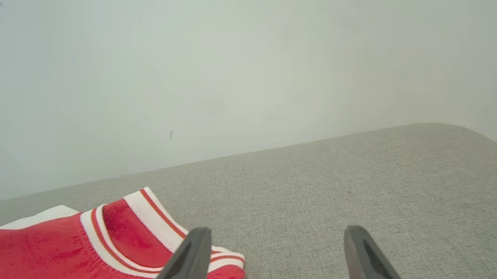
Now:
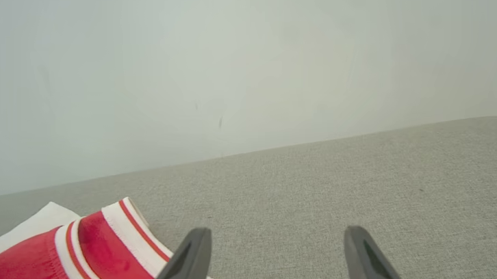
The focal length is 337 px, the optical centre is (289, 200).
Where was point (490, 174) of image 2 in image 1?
[411, 175]
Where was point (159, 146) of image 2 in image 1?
[109, 158]
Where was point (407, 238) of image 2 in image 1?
[331, 235]
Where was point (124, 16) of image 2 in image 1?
[69, 30]
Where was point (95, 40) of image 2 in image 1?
[39, 53]
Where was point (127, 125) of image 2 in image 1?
[76, 138]
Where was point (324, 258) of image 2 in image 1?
[255, 257]
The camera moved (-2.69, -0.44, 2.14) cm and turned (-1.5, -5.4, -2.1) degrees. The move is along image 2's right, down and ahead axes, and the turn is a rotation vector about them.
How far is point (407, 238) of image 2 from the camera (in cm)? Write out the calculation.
In image 1: (331, 235)
Lens distortion: small
Without the rotation = (331, 235) rotated by (1.5, 5.4, 2.1) degrees = (362, 229)
Parallax in x = 362 - 407 = -45 px
Pixels from centre = 362 - 289 = 73 px
Depth = (focal length * move right - pixels from centre * move ahead) / parallax = (337 * (-2.69) - 73 * 2.14) / (-45) = (-906.53 - 156.22) / (-45) = -1062.75 / (-45) = 23.6 cm
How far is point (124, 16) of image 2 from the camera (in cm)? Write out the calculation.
In image 1: (69, 30)
Lens distortion: too large to triangulate
Estimated depth ~ 47.9 cm
